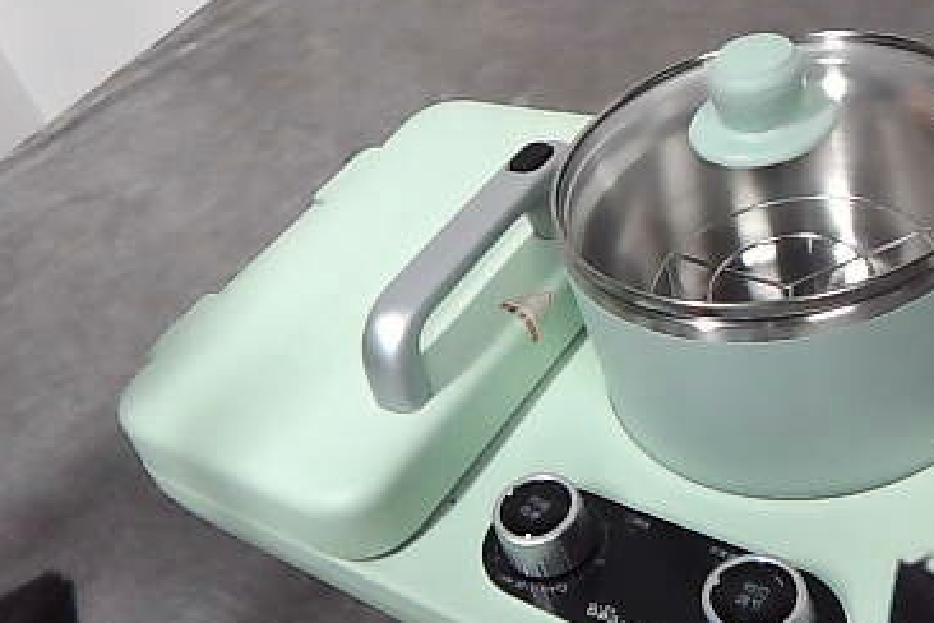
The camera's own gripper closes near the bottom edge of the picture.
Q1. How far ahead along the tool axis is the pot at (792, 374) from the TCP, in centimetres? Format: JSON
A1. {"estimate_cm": 23.1}

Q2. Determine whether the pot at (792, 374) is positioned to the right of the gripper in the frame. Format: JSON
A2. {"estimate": true}

